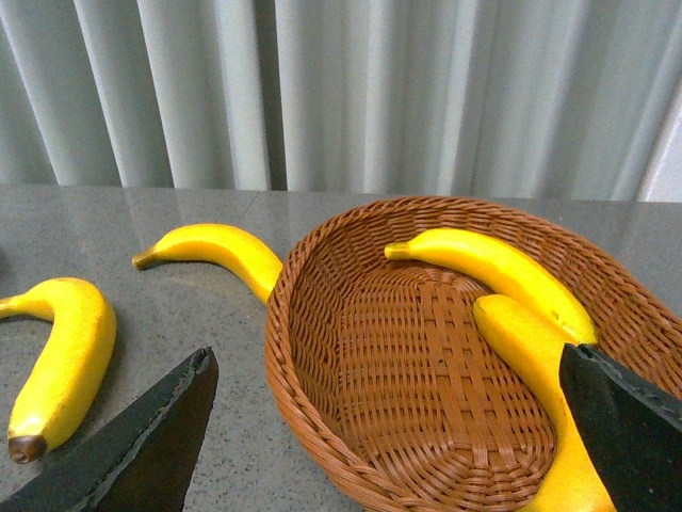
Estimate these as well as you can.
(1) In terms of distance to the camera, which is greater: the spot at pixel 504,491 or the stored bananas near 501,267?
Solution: stored bananas near 501,267
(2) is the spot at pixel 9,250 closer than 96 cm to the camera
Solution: Yes
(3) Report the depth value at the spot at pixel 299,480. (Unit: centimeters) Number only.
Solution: 23.9
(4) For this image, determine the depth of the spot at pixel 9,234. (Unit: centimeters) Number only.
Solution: 50.7
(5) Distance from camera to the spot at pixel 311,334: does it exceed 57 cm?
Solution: No
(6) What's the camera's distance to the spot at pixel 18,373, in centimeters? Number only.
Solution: 30.8
